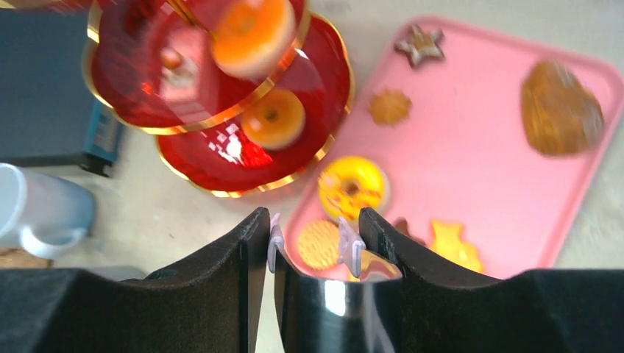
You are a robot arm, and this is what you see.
(1) I need to know which is nearer the camera, the spot at (243,101) or the spot at (36,204).
Solution: The spot at (243,101)
(2) Relative to the camera, is the spot at (456,237) farther off than the spot at (413,92)? Answer yes or no.
Solution: No
(3) Give the depth of the spot at (452,148) relative to the camera.
Solution: 314 millimetres
